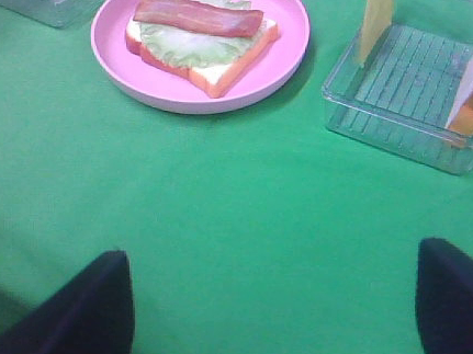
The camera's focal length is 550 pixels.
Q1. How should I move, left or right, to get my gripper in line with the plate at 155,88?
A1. left

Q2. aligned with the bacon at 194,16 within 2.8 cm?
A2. No.

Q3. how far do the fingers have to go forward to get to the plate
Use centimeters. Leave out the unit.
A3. 38.2

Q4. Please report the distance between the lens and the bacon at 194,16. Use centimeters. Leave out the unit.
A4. 52.0

